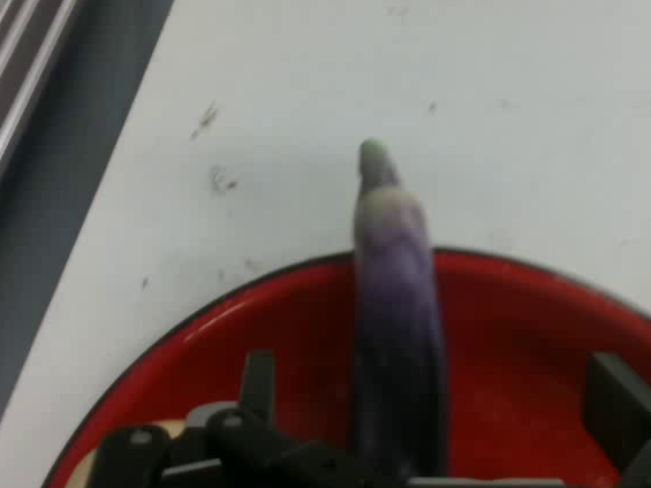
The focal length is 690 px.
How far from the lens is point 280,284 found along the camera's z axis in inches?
9.47

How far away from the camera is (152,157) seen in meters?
0.321

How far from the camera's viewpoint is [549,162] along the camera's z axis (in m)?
0.286

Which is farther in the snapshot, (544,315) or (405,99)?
(405,99)

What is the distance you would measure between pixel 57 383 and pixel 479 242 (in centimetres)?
17.7

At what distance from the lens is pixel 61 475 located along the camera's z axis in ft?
0.728

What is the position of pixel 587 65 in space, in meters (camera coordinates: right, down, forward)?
(0.112, -0.077, 0.305)

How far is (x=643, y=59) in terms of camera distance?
30.1cm

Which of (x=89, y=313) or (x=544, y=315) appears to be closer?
(x=544, y=315)

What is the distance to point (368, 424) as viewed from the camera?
200mm

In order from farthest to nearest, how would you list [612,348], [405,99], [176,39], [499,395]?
[176,39], [405,99], [499,395], [612,348]

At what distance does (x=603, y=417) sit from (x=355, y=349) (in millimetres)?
72

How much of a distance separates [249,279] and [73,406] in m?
0.084

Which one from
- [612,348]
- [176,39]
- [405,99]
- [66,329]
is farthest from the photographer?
[176,39]

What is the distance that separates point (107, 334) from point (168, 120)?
10.8 centimetres

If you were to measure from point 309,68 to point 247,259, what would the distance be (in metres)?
0.102

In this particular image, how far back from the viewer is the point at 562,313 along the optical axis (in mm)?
228

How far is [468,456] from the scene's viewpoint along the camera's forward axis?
238mm

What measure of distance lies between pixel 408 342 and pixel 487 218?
0.094m

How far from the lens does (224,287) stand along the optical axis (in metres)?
0.284

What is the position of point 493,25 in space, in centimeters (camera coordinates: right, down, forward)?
(7.7, -10.0, 32.3)

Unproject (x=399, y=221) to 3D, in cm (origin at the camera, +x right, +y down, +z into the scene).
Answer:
(2.3, -0.7, 21.4)
